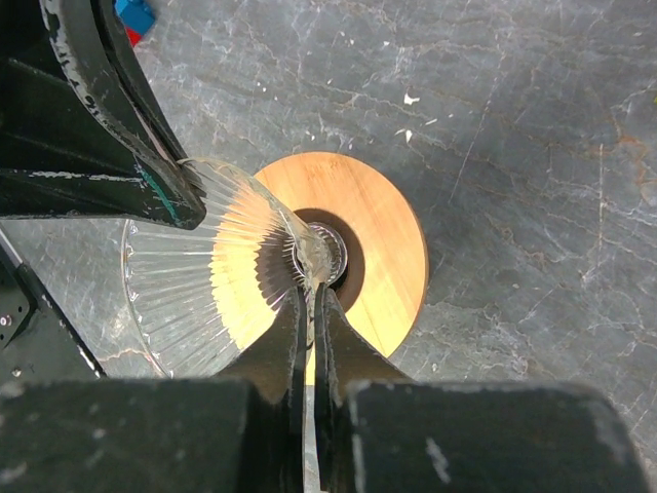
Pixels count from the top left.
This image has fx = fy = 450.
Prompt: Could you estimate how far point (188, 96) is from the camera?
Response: Roughly 0.381 metres.

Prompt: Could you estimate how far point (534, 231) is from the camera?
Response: Roughly 0.279 metres.

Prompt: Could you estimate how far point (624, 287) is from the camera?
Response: Roughly 0.260 metres.

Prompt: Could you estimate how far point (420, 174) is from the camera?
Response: Roughly 0.306 metres.

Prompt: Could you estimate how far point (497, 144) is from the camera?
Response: Roughly 0.288 metres.

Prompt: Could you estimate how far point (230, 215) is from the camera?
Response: Roughly 0.192 metres.

